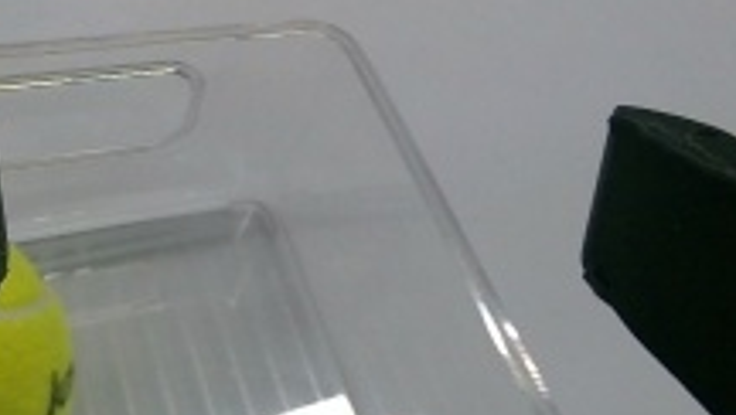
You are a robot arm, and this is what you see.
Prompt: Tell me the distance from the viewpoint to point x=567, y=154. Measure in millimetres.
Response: 303mm

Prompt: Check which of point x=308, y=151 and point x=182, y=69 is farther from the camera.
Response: point x=308, y=151

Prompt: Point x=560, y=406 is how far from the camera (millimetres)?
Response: 235mm

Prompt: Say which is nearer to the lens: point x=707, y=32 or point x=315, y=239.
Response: point x=315, y=239

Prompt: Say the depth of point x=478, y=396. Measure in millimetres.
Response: 227mm

